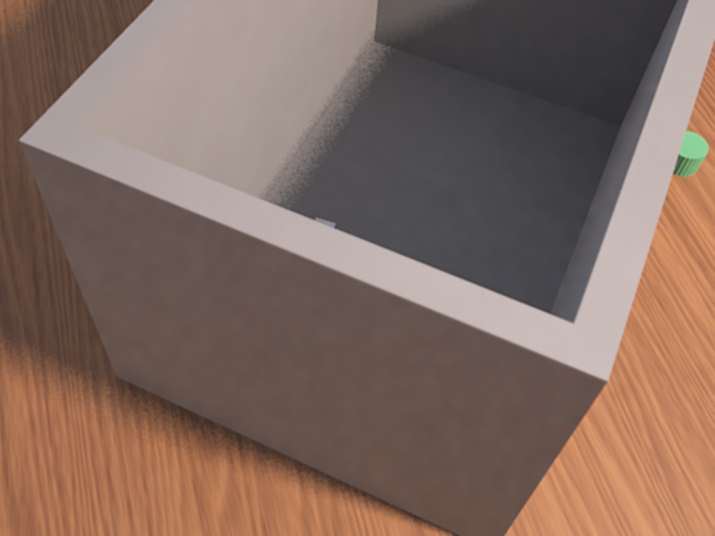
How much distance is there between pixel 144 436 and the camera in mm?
394

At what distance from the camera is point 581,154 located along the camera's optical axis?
1.667 ft

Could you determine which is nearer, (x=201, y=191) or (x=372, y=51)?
(x=201, y=191)

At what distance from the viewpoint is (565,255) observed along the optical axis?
464 mm

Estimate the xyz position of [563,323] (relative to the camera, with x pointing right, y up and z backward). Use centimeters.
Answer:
(6.0, -1.6, -24.1)

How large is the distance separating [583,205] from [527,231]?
41mm

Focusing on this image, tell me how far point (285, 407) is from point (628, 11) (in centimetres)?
29.6

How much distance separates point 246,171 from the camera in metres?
0.43

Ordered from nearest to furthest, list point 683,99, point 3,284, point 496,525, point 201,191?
point 201,191
point 683,99
point 496,525
point 3,284

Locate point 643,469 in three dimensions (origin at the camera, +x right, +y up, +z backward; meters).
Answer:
(0.138, -0.097, -0.397)

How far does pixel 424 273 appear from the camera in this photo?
0.25 m

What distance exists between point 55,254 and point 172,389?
11.7 cm

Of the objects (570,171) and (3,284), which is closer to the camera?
(3,284)

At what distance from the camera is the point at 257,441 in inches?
15.54

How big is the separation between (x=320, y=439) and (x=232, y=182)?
0.14 meters

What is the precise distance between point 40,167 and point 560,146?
1.090 ft

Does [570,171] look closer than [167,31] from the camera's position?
No

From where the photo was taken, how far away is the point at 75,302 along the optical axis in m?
0.43

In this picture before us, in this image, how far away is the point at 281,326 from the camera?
292 mm

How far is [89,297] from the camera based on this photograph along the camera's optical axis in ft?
1.14

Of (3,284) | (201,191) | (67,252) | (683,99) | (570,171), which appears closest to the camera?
(201,191)

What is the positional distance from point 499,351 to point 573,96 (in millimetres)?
323

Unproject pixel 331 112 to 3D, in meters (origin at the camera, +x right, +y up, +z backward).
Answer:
(-0.017, 0.098, -0.518)
